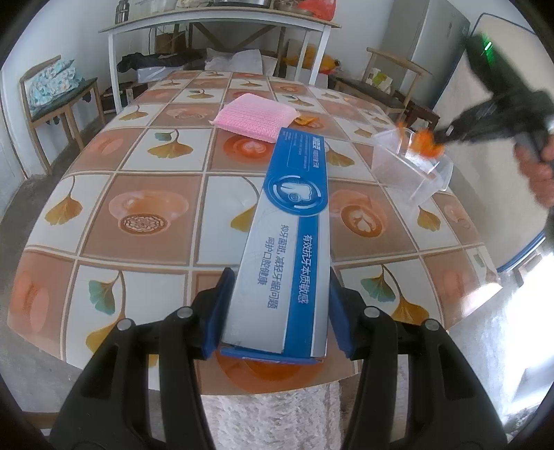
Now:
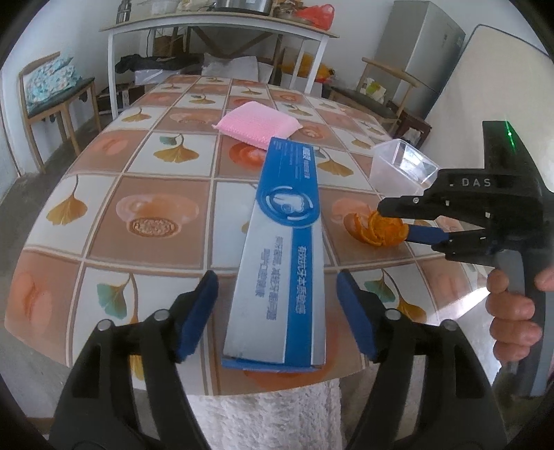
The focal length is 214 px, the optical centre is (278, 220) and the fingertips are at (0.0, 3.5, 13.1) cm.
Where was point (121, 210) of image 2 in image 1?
[114, 208]
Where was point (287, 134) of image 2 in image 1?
[286, 125]
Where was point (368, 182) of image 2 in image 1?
[370, 173]
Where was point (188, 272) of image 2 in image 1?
[174, 268]
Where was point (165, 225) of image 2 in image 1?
[155, 222]
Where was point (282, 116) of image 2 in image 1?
[281, 106]
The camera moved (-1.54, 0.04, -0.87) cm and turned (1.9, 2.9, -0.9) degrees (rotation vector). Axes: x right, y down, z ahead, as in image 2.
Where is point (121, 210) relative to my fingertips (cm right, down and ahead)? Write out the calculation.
In image 1: (114, 208)
Lens distortion: too large to triangulate
Depth ≈ 14.7 cm
Right of the camera ≈ -13.5 cm
Down from the camera ≈ -0.9 cm
From the fingertips = (right, down, depth) - fingertips = (-13.5, -0.9, 14.7) - (0.0, 3.5, 13.1) = (-13.5, -4.4, 1.6) cm
Is that point where the fingertips would close? no
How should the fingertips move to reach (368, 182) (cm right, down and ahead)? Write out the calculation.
In image 1: (370, 173)
Lens distortion: small
Without the rotation = (370, 173) rotated by (-1.9, -2.9, 0.9) degrees = (358, 183)
Parallax in x = 358 - 368 = -10 px
Pixels from centre = 358 - 278 = 80 px
Depth = (focal length · move right - pixels from centre · move ahead) / parallax = (214 · (-1.54) - 80 · (-0.87)) / (-10) = (-329.56 - (-69.6)) / (-10) = -259.96 / (-10) = 26.0 cm
Right of the camera ≈ 11.9 cm
Down from the camera ≈ -5.0 cm
From the fingertips = (right, down, depth) - fingertips = (11.9, -5.0, 26.0) - (0.0, 3.5, 13.1) = (11.9, -8.5, 12.9) cm
Is that point where the fingertips would close? no
